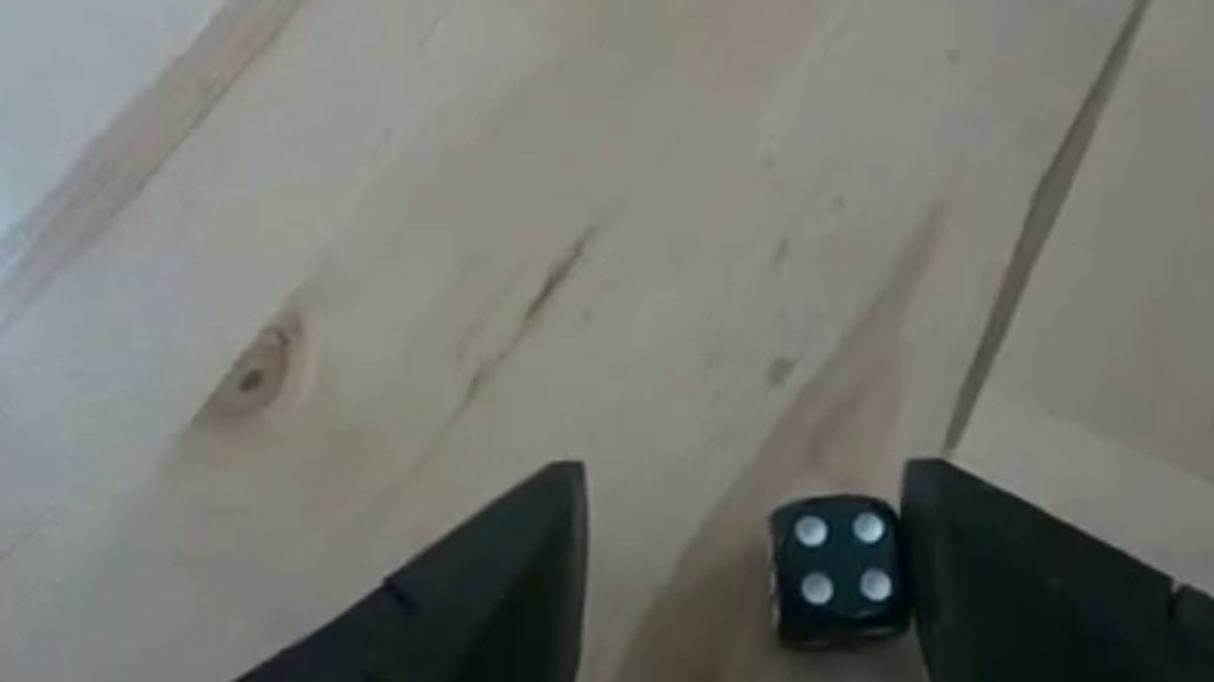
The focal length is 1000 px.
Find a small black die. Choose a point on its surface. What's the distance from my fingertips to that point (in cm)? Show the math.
Where the fingertips would meet: at (752, 496), depth ≈ 11.0 cm
Small black die: at (831, 533), depth ≈ 11.1 cm
Forward = object depth − fingertip depth = 11.1 − 11.0 = 0.1 cm
Right of the fingertips ≈ 0.9 cm
Down from the fingertips ≈ 0.5 cm
Straight-line distance = √(forward² + right² + down²) = √(0.1² + 0.9² + 0.5²) = 1.0 cm
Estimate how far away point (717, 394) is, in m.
0.127
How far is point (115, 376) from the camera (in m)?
0.132
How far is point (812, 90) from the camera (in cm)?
14.8
